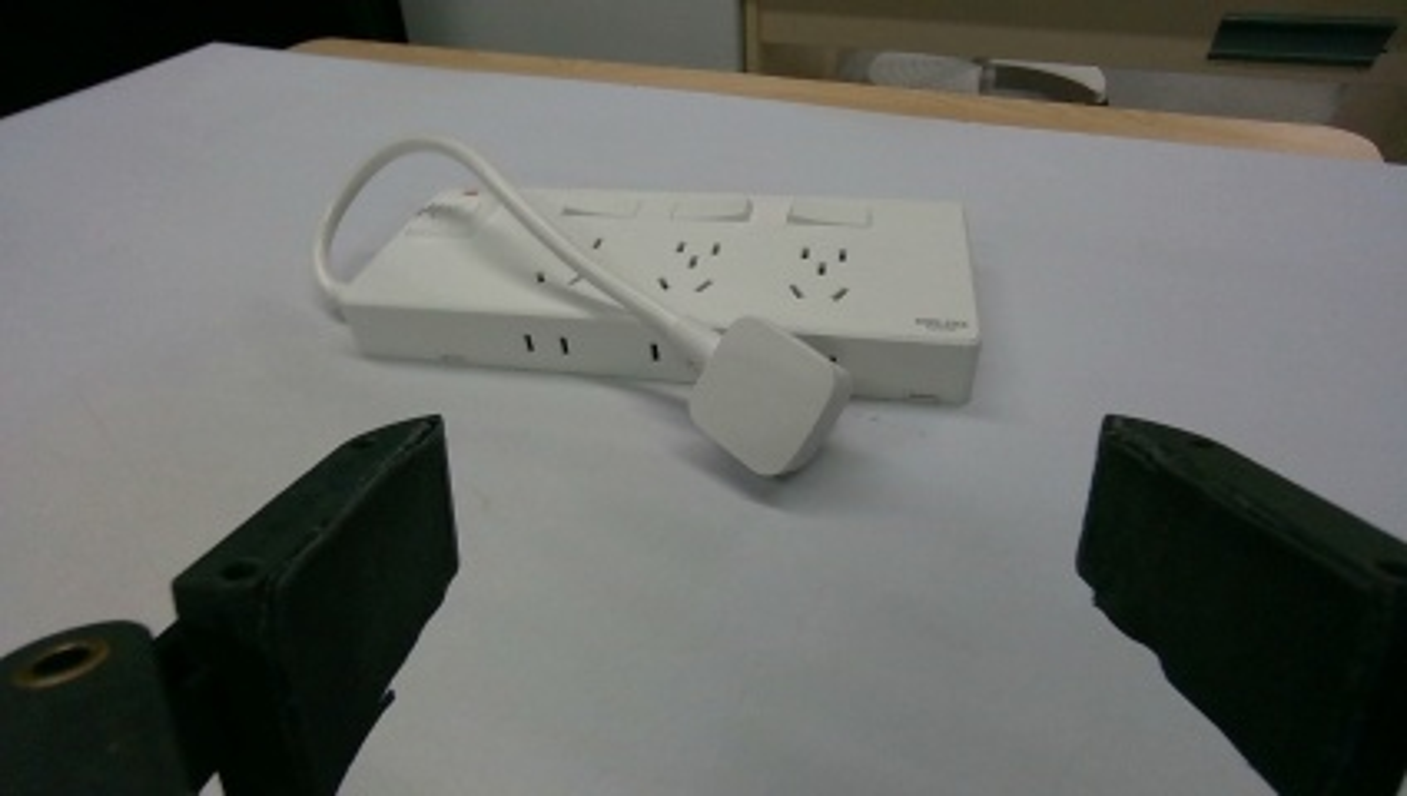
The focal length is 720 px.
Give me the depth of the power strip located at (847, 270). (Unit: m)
0.238 metres
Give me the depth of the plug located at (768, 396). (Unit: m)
0.192 metres
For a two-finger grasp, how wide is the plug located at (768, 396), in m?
0.037 metres
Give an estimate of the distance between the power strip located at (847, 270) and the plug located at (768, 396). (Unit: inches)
2.7 inches
